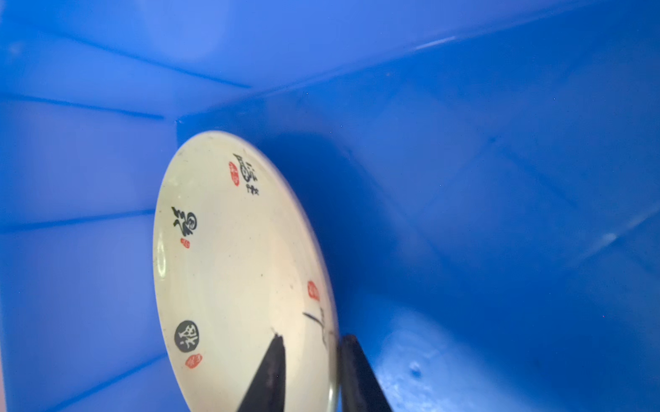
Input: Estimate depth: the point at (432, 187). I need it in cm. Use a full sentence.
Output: The distance between the lens and the point at (432, 187) is 9.9 cm.
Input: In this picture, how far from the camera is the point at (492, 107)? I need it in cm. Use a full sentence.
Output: From the viewpoint of this photo, the point at (492, 107) is 8.6 cm away.
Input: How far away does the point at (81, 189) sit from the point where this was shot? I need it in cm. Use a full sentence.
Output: Relative to the camera, the point at (81, 189) sits at a depth of 15.2 cm.
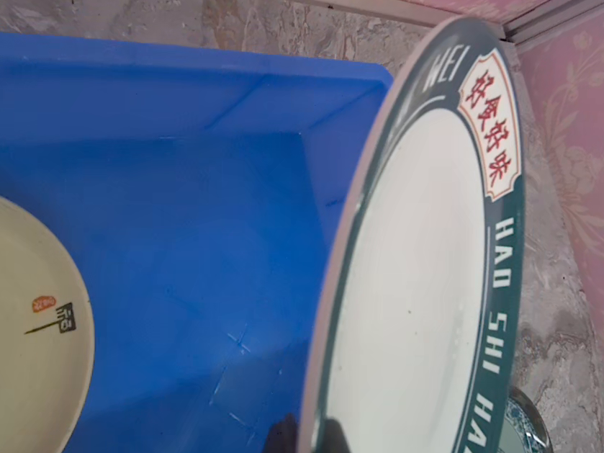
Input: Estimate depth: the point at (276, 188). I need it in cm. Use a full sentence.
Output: The distance between the lens and the point at (276, 188) is 36.2 cm.
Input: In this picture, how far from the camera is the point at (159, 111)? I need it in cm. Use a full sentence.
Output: From the viewpoint of this photo, the point at (159, 111) is 27.2 cm away.
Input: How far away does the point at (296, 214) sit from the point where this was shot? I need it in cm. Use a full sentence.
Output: Relative to the camera, the point at (296, 214) sits at a depth of 36.8 cm.
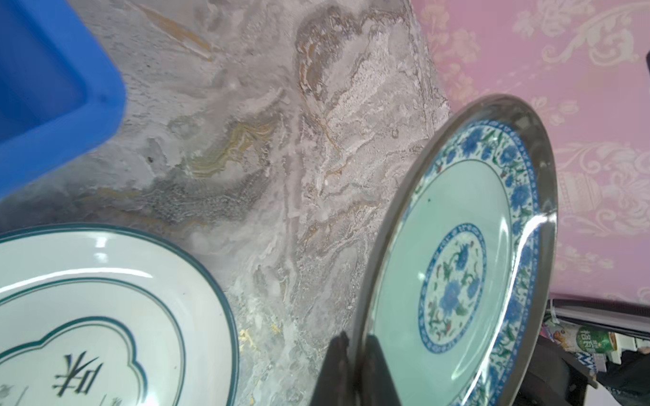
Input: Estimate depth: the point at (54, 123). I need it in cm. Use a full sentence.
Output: The distance between the lens and the point at (54, 123) is 11.4 cm.
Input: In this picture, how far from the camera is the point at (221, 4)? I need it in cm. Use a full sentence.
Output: From the viewpoint of this photo, the point at (221, 4) is 24.8 cm away.
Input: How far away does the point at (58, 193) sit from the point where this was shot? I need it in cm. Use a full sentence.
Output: Relative to the camera, the point at (58, 193) sits at a depth of 19.4 cm.
